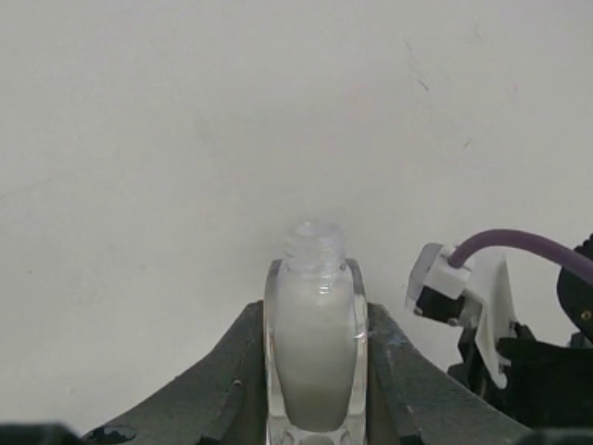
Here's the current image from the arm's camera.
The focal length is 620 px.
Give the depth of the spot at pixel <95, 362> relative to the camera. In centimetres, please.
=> roughly 40.7 centimetres
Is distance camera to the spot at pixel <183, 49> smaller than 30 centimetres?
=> no
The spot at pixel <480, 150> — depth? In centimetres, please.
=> roughly 56.6 centimetres
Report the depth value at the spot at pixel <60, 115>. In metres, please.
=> roughly 0.466 metres
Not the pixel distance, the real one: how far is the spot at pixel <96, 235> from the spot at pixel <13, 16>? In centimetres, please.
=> roughly 18.9 centimetres
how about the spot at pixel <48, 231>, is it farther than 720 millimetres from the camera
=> no
